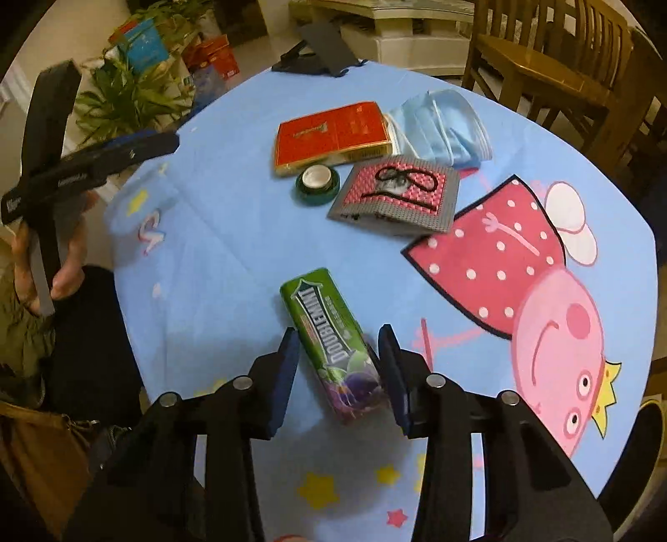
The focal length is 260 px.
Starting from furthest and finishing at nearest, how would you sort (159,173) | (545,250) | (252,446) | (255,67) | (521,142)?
(255,67), (159,173), (521,142), (545,250), (252,446)

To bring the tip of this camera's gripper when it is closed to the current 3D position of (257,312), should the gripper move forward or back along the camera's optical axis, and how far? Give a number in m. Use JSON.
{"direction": "forward", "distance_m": 0.027}

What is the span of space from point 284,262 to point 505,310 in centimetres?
14.5

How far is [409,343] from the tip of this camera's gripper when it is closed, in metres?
0.039

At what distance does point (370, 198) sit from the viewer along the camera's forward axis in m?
0.161

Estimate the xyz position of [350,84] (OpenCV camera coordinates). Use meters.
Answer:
(0.017, -0.231, 0.262)

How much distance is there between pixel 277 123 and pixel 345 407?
0.879 feet

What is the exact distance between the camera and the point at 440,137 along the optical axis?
16.9 centimetres

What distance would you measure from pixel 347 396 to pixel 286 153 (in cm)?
18.2

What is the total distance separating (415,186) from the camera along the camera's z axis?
156 millimetres

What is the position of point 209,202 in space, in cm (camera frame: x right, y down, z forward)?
(-11.4, -5.9, 20.5)

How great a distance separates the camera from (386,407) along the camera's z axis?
0.384 feet

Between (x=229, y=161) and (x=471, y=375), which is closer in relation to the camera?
(x=471, y=375)

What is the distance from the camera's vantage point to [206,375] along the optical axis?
14.2cm

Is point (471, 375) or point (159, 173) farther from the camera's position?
point (159, 173)

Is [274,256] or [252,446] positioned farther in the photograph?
[274,256]

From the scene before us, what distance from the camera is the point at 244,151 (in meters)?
0.228

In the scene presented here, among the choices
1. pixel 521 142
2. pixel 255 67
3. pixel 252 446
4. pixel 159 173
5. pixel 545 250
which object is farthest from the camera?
pixel 255 67

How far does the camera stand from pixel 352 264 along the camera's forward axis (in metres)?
0.161

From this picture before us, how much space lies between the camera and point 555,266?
0.134 meters

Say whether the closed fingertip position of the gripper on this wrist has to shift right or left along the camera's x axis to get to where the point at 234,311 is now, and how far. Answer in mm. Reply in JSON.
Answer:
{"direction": "left", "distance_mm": 69}

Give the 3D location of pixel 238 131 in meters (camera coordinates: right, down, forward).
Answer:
(-0.113, -0.156, 0.248)

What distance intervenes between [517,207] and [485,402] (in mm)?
153

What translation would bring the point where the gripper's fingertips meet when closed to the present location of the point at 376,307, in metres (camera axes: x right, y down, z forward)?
(0.022, -0.014, 0.017)

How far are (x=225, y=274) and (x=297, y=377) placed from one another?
0.293ft

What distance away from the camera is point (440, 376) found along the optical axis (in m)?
0.078

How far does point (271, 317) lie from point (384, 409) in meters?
0.086
